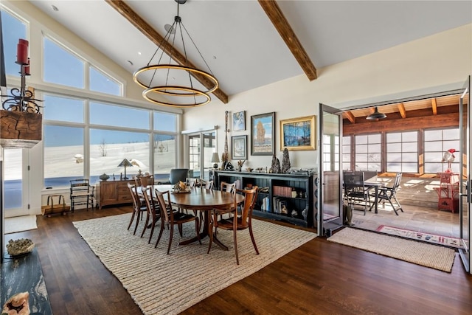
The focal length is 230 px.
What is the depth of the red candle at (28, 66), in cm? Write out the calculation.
Opposite edges: (28, 57), (29, 75)
Actual size ≈ 13.8 cm
Size in pixels = √((29 − 28)² + (75 − 57)²) = 18 px
Distance = focal length × actual size / size in pixels = 230 × 13.8 / 18 = 176.3 cm
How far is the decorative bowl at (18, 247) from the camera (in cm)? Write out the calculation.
Opposite edges: (6, 249), (34, 243)
Actual size ≈ 25.3 cm
Size in pixels = √((34 − 6)² + (249 − 243)²) = 29 px
Distance = focal length × actual size / size in pixels = 230 × 25.3 / 29 = 200.7 cm
